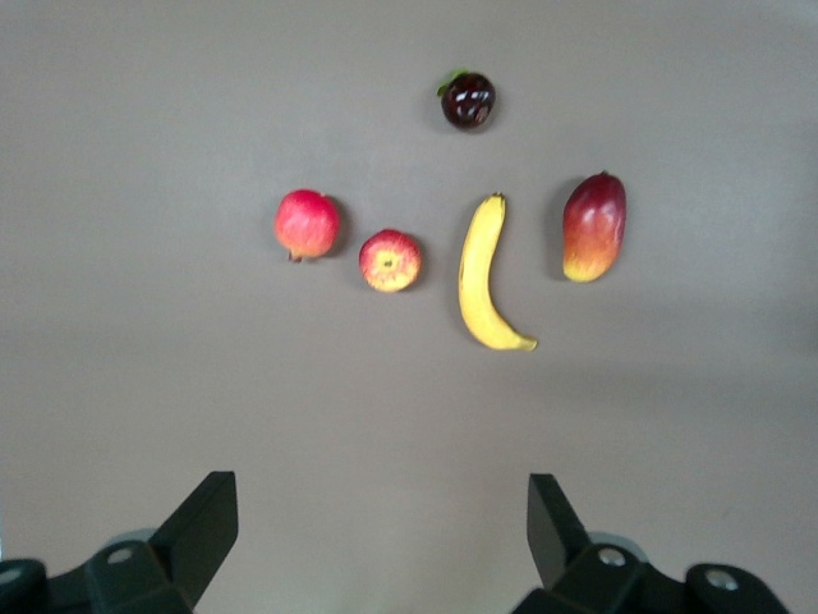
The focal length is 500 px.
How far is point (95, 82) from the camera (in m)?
0.642
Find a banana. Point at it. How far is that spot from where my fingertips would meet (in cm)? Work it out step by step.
Where the fingertips would meet: at (381, 499), depth: about 16.4 cm
Banana: at (479, 275), depth: about 58.4 cm
Ahead = object depth - fingertip depth = 58.4 - 16.4 = 42.0 cm
Right of the fingertips: about 8.9 cm
Down from the fingertips: about -10.6 cm
Straight-line distance = sqrt(ahead^2 + right^2 + down^2) = sqrt(42.0^2 + 8.9^2 + (-10.6)^2) = 44.2 cm
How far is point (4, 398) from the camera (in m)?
0.726
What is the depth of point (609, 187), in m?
0.535
